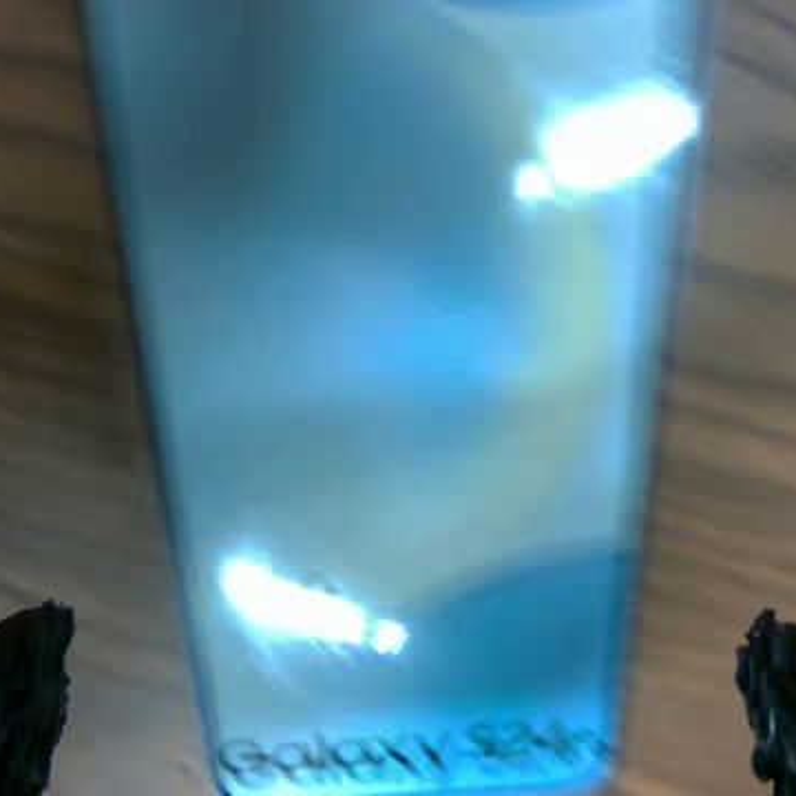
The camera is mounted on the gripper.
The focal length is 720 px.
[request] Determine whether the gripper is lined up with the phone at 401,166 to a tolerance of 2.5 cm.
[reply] No.
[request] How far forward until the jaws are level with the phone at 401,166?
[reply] 0.028 m in the pointing direction.
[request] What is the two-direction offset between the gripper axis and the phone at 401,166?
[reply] Move the gripper 0.001 m left and 0.058 m up.
